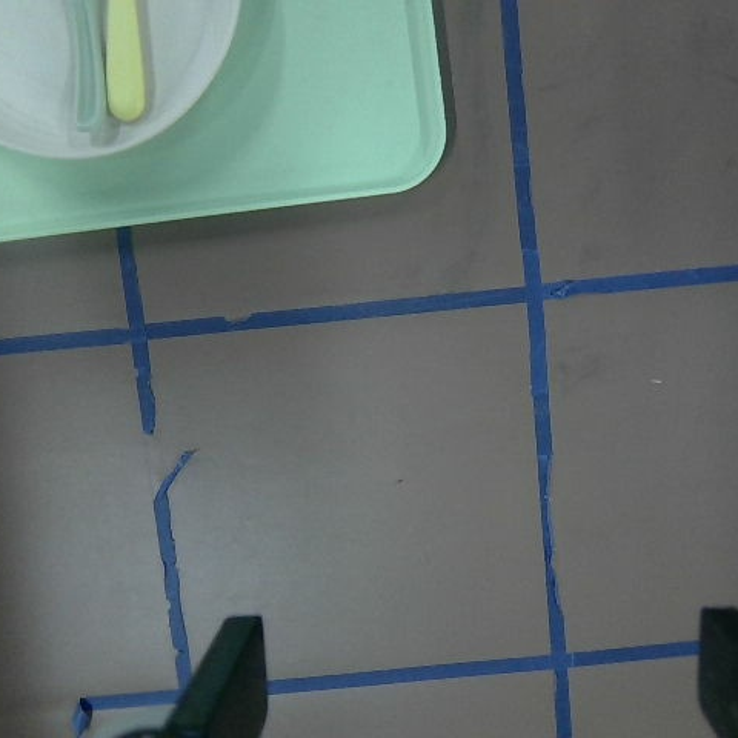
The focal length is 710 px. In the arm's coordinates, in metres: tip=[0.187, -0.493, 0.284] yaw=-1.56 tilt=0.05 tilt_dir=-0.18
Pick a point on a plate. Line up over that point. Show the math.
Plate: at (2, 65)
Where the gripper would land: (443, 439)
Offset right in the image: about -0.252 m
Offset up in the image: about 0.230 m
Image right, in the arm's axes = (cos(yaw), sin(yaw)) = (cos(-1.56), sin(-1.56)) = (0.011, -1.000)
Image up, in the arm's axes = (-sin(yaw), cos(yaw)) = (1.000, 0.011)
Move = offset right * image right + offset up * image up = -0.252 * (0.011, -1.000) + 0.230 * (1.000, 0.011) = (0.227, 0.255) m
Target = tip + move = (0.187, -0.493) + (0.227, 0.255) = (0.414, -0.238) m
Length of the move = sqrt(0.227^2 + 0.255^2) = 0.341 m
Lined up before the move (within 0.02 m)? 0.341 >= 0.02, so no
